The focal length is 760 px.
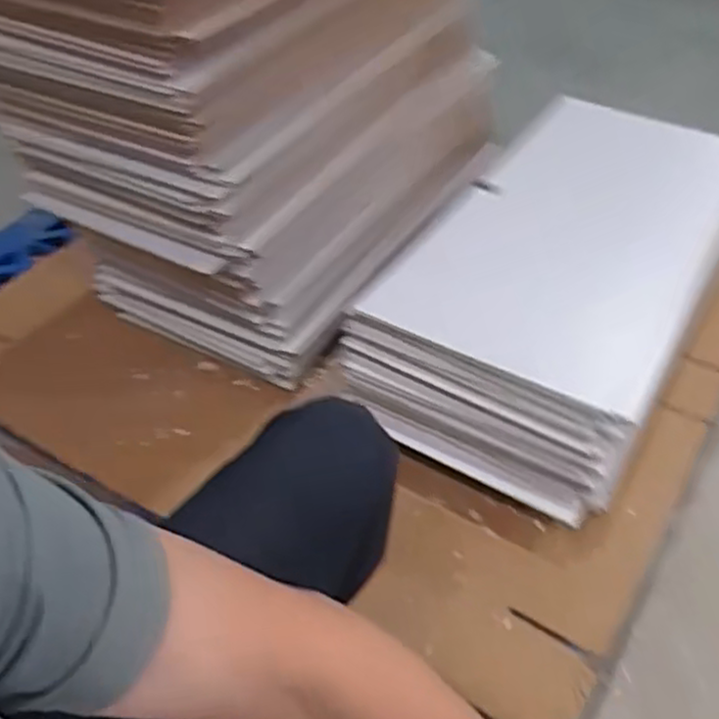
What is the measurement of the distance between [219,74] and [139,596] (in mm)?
611

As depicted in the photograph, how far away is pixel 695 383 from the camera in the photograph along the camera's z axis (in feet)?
3.63

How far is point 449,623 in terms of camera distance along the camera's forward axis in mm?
818

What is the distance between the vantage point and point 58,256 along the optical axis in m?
1.31

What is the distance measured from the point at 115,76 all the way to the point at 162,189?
0.14 meters

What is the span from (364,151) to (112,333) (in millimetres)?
456

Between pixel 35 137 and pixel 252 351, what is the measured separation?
35.8 centimetres

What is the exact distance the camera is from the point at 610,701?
35.55 inches

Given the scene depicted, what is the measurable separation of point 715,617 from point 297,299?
676mm

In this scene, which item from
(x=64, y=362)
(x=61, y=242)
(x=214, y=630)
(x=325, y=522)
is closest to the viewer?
(x=214, y=630)

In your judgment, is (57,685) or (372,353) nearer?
(57,685)

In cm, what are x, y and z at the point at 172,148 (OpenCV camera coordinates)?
(-19.4, -22.0, 81.6)

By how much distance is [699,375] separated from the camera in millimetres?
1103

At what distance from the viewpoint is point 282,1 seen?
0.84m

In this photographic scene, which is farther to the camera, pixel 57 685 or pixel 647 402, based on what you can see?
pixel 647 402

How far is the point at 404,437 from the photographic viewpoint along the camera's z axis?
0.92 m

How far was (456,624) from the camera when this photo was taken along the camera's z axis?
81.5cm

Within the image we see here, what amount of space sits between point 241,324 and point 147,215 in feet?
0.58

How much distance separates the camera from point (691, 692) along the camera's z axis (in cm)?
88.0

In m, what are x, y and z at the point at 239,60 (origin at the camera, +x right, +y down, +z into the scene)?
(-0.123, -0.308, 0.804)

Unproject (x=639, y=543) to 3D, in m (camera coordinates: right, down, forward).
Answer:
(0.340, 0.223, 0.892)

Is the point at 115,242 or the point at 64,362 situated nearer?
the point at 115,242

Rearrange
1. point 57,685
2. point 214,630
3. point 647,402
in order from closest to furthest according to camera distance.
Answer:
point 57,685, point 214,630, point 647,402
